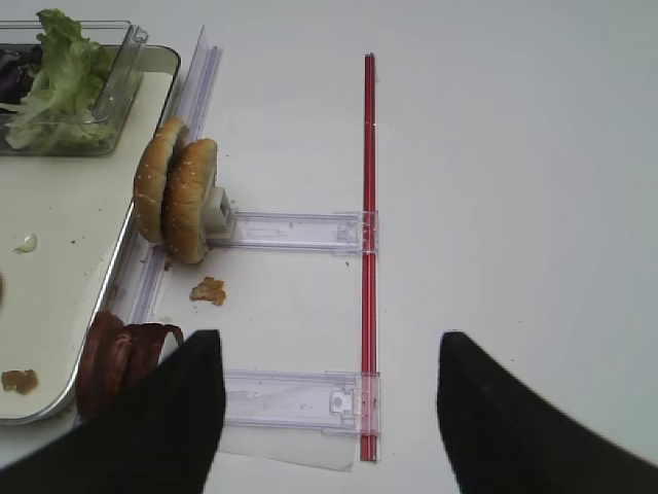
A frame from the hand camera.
The separation between the fingertips and the stacked meat patties at pixel (120, 355) measures 20 cm.
